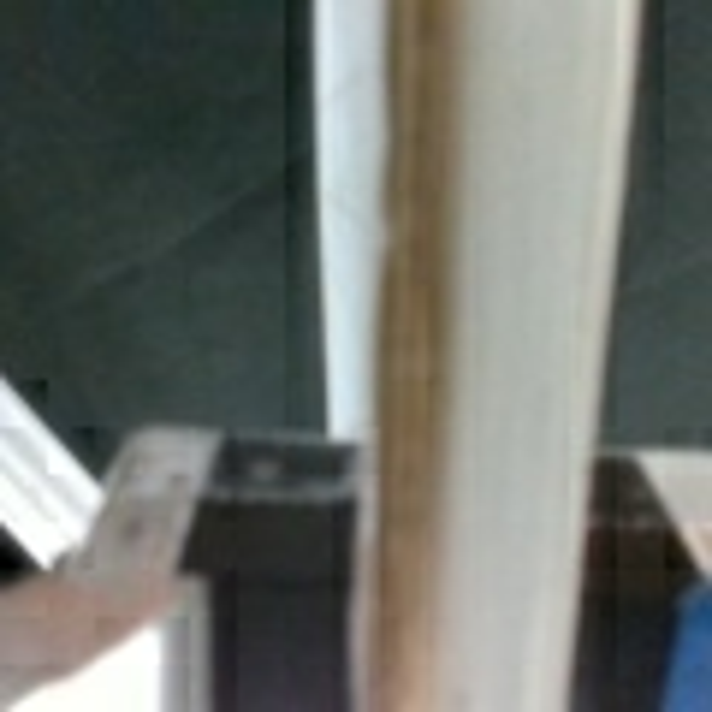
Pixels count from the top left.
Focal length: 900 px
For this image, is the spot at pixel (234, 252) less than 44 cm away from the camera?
no
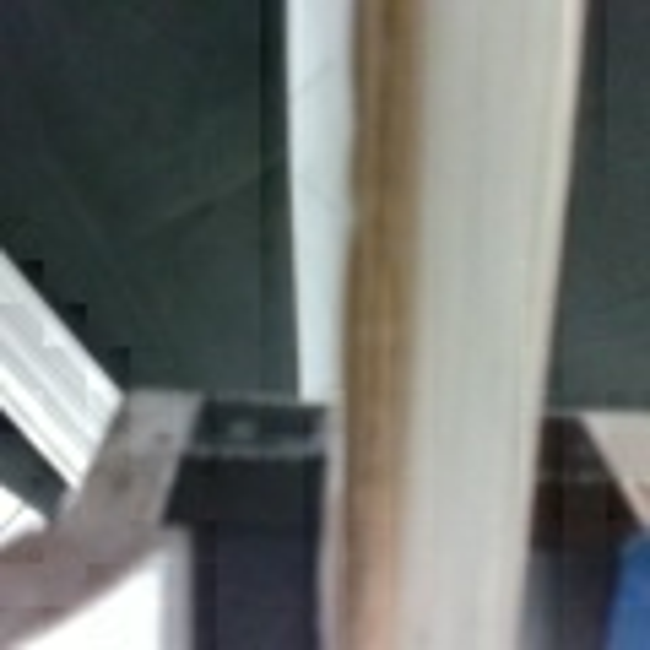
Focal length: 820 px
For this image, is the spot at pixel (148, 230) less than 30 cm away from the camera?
no
